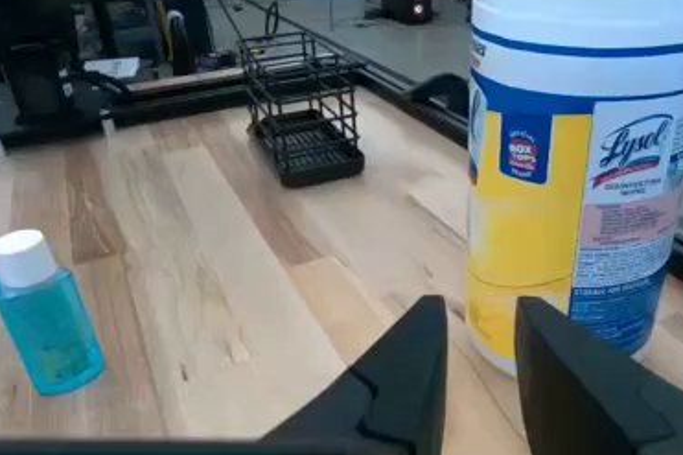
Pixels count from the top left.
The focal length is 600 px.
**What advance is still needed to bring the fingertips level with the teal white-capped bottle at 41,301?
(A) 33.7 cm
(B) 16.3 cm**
B

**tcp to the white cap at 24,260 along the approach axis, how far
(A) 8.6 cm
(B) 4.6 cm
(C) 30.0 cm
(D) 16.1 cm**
D

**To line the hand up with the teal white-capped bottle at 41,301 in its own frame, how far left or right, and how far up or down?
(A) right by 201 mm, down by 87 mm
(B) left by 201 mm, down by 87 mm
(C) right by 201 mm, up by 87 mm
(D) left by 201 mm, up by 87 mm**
B

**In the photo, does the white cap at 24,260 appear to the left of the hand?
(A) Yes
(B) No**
A

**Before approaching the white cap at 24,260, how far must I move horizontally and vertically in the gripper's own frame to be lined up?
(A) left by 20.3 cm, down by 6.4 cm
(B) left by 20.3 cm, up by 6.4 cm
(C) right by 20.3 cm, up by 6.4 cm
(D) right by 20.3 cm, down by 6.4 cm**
A

